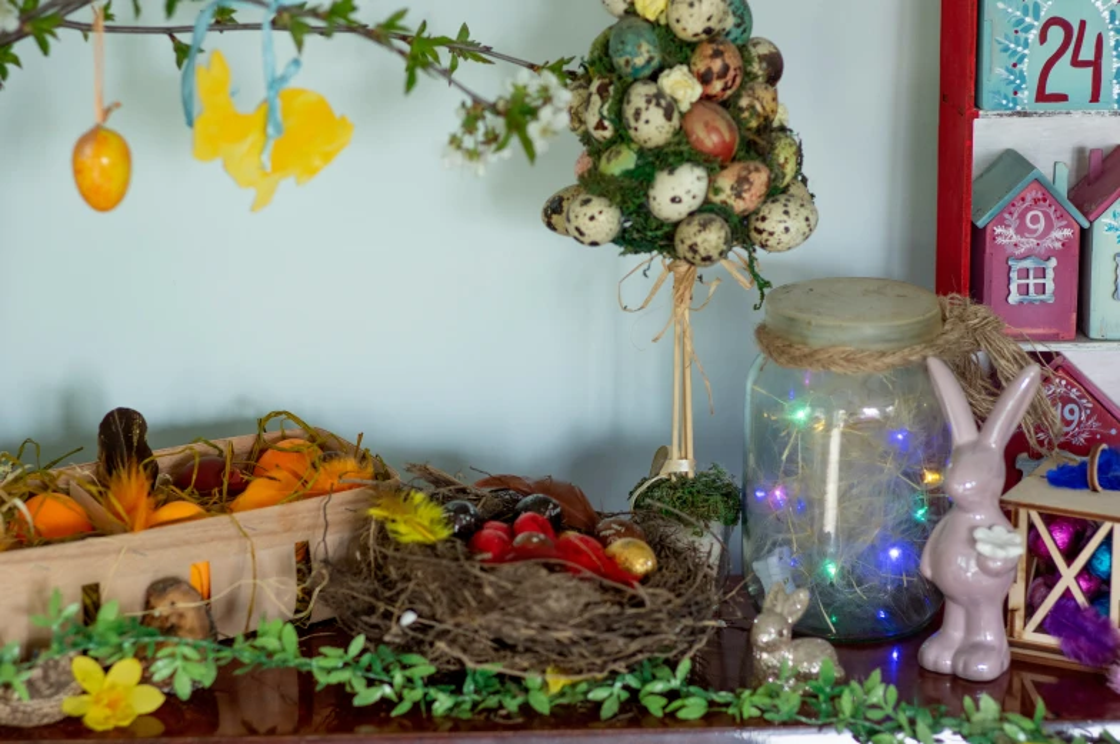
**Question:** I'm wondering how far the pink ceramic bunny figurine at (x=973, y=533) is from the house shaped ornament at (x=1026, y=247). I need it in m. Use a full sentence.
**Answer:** Measured point to point, the house shaped ornament at (x=1026, y=247) and the pink ceramic bunny figurine at (x=973, y=533) are 0.203 meters apart.

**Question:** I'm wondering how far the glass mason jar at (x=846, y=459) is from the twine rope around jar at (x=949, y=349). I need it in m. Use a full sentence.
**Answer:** Measured point to point, the twine rope around jar at (x=949, y=349) and the glass mason jar at (x=846, y=459) are 0.087 meters apart.

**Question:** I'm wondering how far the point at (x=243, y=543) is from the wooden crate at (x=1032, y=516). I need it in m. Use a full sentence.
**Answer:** Measured point to point, the wooden crate at (x=1032, y=516) and the point at (x=243, y=543) are 0.439 meters apart.

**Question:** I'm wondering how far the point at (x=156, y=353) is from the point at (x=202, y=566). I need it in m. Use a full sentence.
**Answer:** Measured point to point, the point at (x=202, y=566) and the point at (x=156, y=353) are 0.242 meters apart.

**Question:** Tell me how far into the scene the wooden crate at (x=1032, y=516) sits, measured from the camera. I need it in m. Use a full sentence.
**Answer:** The wooden crate at (x=1032, y=516) lies at roughly 1.030 meters from the camera.

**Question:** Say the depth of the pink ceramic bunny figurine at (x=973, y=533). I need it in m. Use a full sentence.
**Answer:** Relative to the camera, the pink ceramic bunny figurine at (x=973, y=533) sits at a depth of 0.983 meters.

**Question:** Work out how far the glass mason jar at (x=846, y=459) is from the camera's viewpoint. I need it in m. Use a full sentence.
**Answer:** The estimated depth of the glass mason jar at (x=846, y=459) from the camera is 1.065 meters.

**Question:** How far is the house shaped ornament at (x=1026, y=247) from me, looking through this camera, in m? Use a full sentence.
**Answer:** The estimated depth of the house shaped ornament at (x=1026, y=247) from the camera is 1.096 meters.

